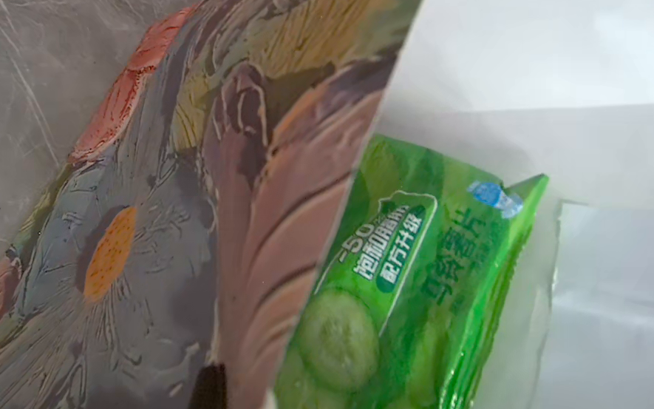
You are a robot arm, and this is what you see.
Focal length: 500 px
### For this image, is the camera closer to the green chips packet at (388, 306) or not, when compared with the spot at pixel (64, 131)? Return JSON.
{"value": true}

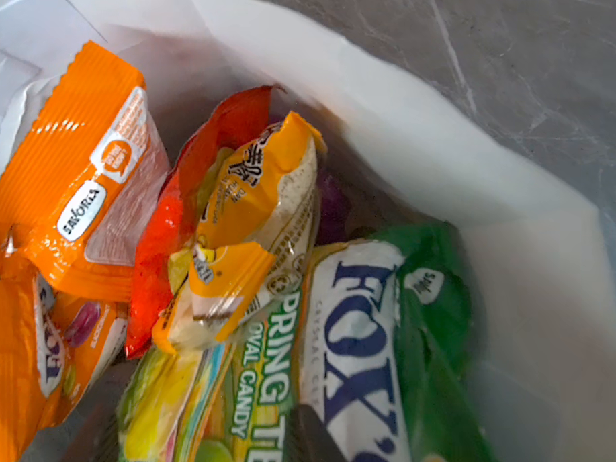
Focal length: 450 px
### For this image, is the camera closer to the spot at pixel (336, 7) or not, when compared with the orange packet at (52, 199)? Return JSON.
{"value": false}

